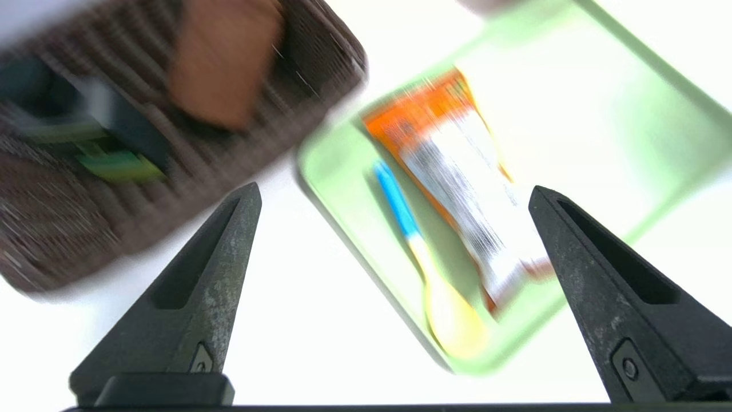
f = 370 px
Query: Find the distance between pixel column 433, row 376 and the camera. (in centimetres) Leave out the unit.
Result: 31.2
Query: From this vantage point, how far off is pixel column 322, row 21? (in centimetres) Leave out the unit.
Result: 28.9
Query: Which has more distance from the camera: pixel column 587, row 287 or pixel column 524, row 67?
Result: pixel column 524, row 67
Query: how far between pixel column 587, row 287 and pixel column 322, row 21
(in centimetres) Leave out the unit.
Result: 27.3
